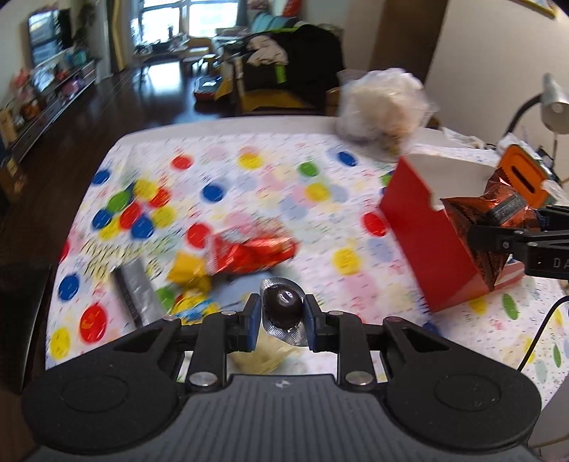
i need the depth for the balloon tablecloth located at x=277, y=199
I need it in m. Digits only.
0.420
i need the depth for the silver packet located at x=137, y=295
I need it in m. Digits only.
0.267
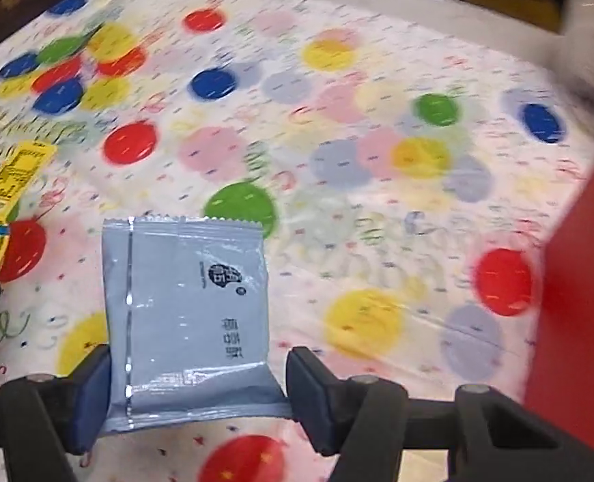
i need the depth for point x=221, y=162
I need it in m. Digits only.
0.334
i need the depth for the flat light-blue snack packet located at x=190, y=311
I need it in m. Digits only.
0.145
